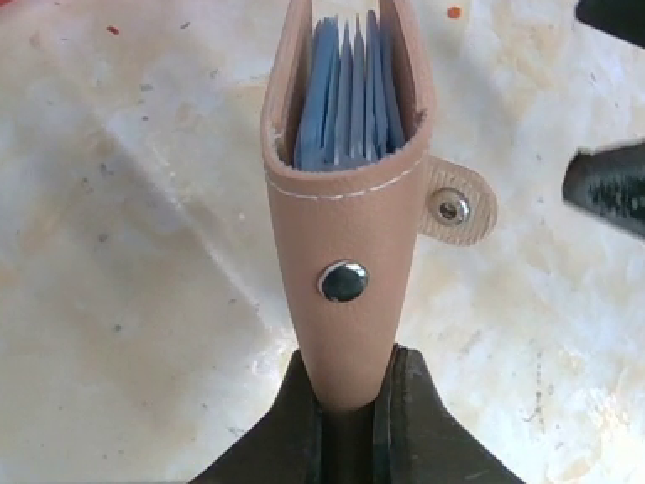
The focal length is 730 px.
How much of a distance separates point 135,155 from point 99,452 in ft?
0.281

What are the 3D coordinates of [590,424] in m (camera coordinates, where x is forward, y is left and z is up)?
(0.304, -0.116, -0.079)

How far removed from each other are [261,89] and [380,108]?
0.139 metres

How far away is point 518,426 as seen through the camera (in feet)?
0.929

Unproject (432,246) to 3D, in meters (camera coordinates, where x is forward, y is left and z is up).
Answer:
(0.269, -0.041, -0.002)

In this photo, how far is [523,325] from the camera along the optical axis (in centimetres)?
28.9

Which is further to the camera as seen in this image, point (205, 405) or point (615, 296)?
point (615, 296)

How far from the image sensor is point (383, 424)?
0.347 feet

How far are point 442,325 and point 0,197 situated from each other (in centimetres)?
15.4

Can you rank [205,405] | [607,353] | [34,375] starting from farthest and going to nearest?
[607,353]
[205,405]
[34,375]

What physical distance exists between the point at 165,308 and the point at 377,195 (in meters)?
0.140

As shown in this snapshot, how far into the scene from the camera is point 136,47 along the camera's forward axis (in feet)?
0.723

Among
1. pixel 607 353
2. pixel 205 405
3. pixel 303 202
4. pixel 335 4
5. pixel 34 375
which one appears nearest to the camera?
pixel 303 202

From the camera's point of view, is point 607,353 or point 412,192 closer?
point 412,192

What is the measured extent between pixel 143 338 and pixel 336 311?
12.7 centimetres

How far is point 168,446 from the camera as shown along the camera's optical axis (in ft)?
0.703

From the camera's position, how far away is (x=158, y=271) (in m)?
0.218

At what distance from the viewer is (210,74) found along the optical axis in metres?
0.231

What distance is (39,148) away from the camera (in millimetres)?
204

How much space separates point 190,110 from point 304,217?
0.146m

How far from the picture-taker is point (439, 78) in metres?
0.278

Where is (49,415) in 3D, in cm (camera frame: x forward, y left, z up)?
(19.9, 7.4, -4.7)

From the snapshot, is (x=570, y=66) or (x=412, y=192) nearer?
(x=412, y=192)
